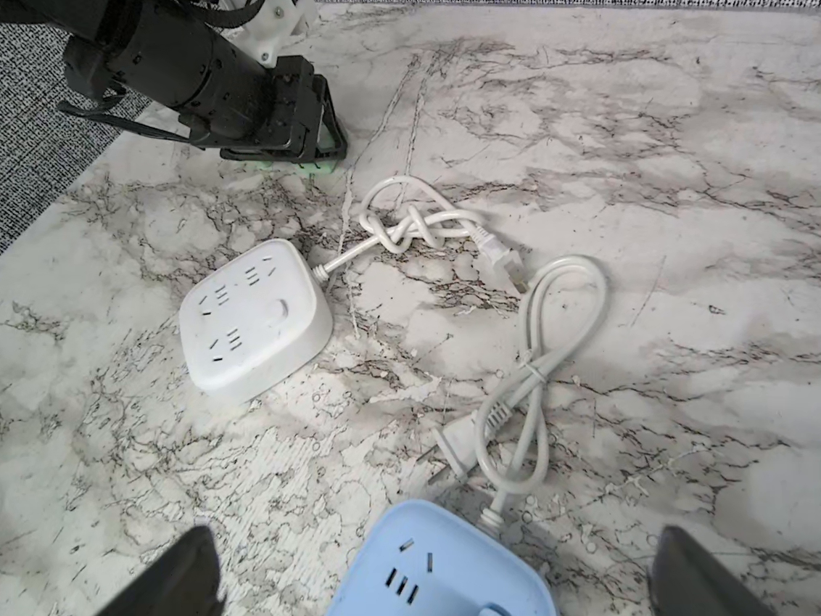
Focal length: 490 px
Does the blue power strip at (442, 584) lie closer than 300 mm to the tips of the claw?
Yes
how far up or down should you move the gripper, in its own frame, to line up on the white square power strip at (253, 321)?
87 mm down
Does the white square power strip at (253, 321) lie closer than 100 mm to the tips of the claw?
No
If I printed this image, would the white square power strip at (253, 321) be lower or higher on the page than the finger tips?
Higher
